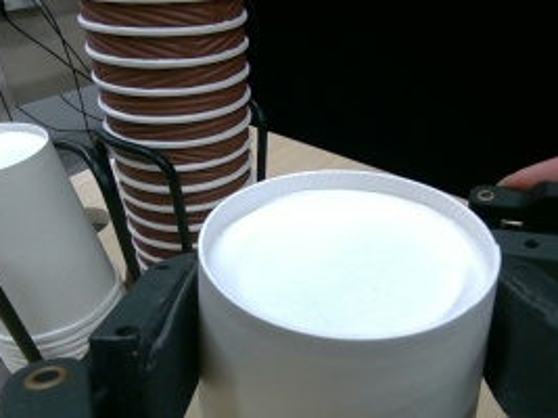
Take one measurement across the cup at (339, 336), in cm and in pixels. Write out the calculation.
Physical span: about 5.2 cm
Edges: (202, 335), (486, 339)
Span in pixels = sqrt((486 - 202)^2 + (339 - 335)^2) = 284 px
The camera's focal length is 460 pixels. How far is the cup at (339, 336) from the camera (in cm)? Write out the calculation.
Distance from the camera = focal length * physical span / span in pixels = 460 * 5.2 / 284 = 8.4 cm
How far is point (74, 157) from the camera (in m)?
1.74
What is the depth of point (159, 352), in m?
0.07
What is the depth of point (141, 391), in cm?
7.0
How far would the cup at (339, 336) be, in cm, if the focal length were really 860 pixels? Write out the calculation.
Distance from the camera = focal length * physical span / span in pixels = 860 * 5.2 / 284 = 15.7 cm
